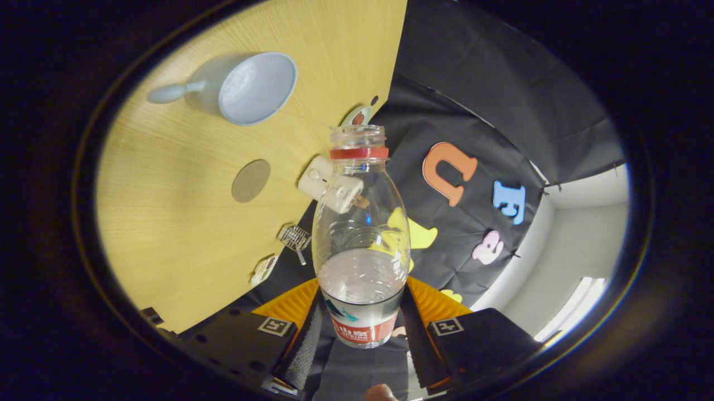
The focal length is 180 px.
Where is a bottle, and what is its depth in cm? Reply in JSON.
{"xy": [360, 239], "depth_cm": 9.3}
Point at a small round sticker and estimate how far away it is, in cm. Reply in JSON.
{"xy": [375, 100], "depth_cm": 62.1}
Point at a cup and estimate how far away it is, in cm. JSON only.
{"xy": [254, 86], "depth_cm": 10.1}
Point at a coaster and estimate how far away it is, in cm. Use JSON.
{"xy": [251, 180], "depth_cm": 32.4}
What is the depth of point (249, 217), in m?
0.399
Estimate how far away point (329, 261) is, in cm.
9.9
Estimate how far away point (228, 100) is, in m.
0.088
